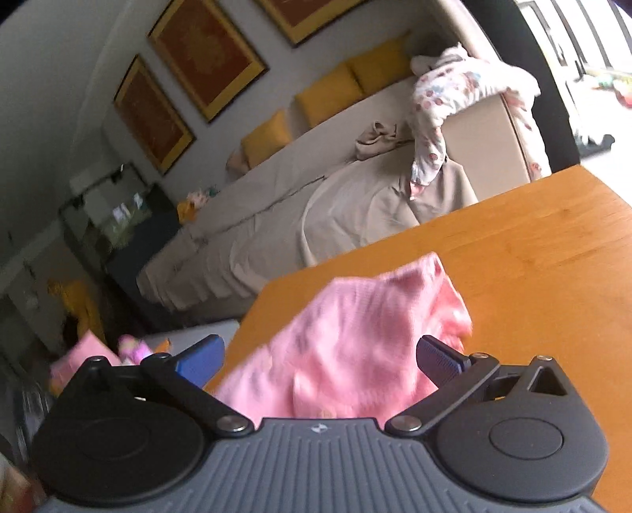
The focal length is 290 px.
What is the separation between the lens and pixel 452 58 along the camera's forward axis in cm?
71.1

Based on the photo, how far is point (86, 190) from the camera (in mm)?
2153

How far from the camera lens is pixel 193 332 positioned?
975mm

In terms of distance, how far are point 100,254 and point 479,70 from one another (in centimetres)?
312.1

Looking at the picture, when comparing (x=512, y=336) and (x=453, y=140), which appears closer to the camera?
(x=512, y=336)

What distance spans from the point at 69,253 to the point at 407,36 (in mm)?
5121

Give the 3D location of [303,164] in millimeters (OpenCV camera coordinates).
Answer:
(-93, -610, 1665)

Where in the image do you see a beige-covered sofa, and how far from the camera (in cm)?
[316, 205], 117.9 cm

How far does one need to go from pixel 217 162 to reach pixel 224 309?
1.199m

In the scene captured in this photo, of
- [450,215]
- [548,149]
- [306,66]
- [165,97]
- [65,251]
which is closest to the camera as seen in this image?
[450,215]

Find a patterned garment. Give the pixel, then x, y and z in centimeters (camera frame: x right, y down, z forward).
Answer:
(454, 91), at (35.6, -46.7, 61.7)

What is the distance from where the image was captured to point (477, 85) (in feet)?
1.904

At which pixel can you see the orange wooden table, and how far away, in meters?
(533, 256), 0.237 meters

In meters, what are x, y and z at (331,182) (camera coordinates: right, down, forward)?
(0.052, -0.379, 1.263)

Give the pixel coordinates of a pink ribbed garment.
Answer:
(356, 335)

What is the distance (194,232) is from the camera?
2372 mm

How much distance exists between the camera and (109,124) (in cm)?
231.2

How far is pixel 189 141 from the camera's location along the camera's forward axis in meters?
2.111

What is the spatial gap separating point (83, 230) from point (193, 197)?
1.316 metres

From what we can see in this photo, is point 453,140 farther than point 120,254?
No

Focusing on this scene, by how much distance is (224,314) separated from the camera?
5.838 ft
